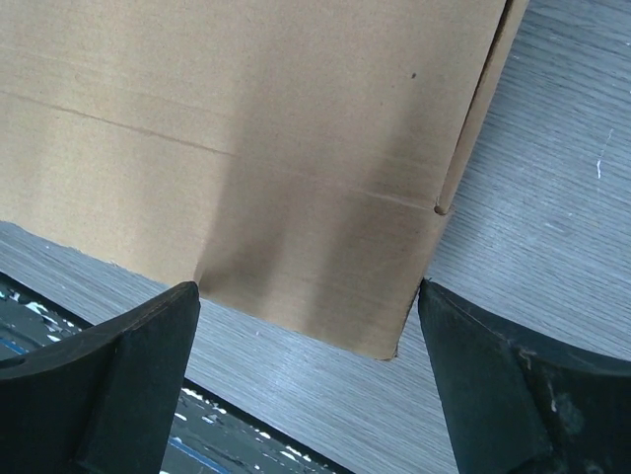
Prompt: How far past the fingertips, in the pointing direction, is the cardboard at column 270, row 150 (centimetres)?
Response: Only counting the approach direction, the cardboard at column 270, row 150 is forward of the fingertip plane by 2.5 centimetres.

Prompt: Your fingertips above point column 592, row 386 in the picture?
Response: Yes.

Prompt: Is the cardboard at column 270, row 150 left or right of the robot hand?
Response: Measured against the claw, the cardboard at column 270, row 150 lies left.

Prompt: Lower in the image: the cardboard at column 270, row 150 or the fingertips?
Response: The fingertips are lower in the image.

